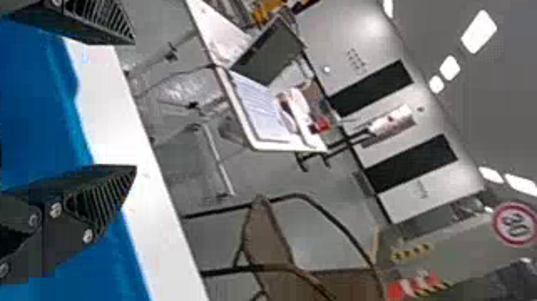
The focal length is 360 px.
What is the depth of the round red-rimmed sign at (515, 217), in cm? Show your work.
Actual size: about 45.4 cm
Edges: (515, 203), (515, 244)
Size in pixels = 244 - 203 = 41 px
Distance from the camera = focal length * actual size / size in pixels = 360 * 45.4 / 41 = 398.6 cm
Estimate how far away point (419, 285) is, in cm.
409.9
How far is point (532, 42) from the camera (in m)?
3.68
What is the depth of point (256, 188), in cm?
297.6
